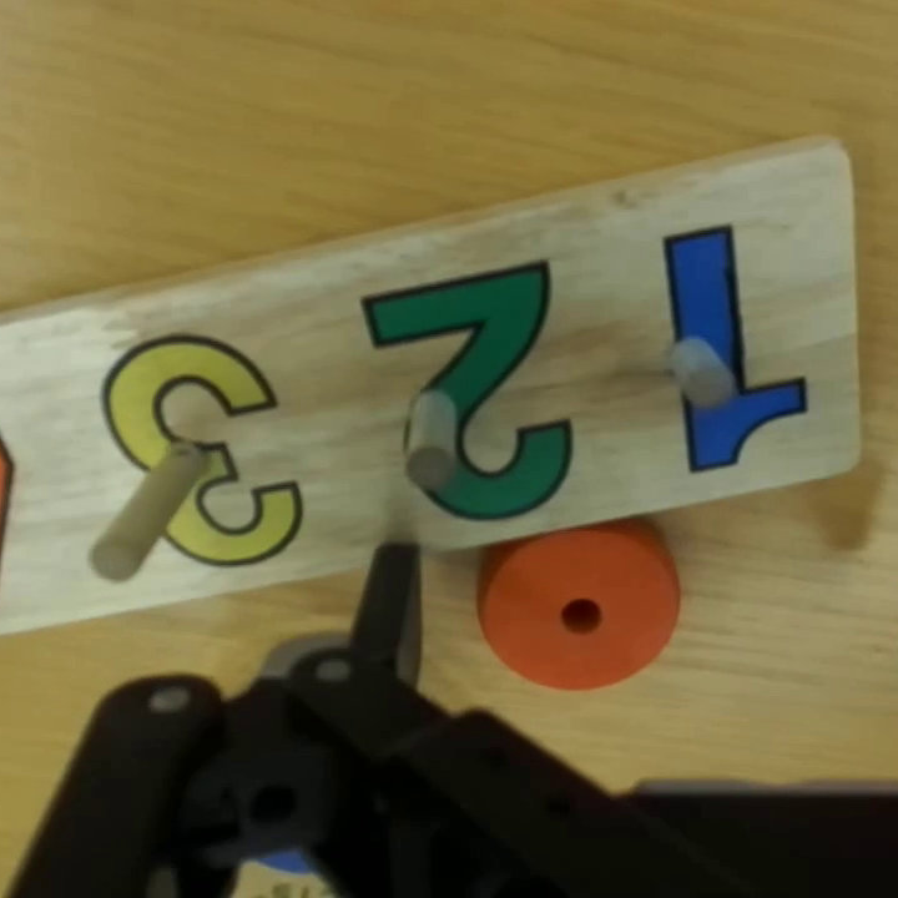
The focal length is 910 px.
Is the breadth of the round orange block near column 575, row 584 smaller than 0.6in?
no
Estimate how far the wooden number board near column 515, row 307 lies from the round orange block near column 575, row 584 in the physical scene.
5.1cm
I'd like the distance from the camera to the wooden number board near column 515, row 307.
14.0cm
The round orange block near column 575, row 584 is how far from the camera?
16.0cm
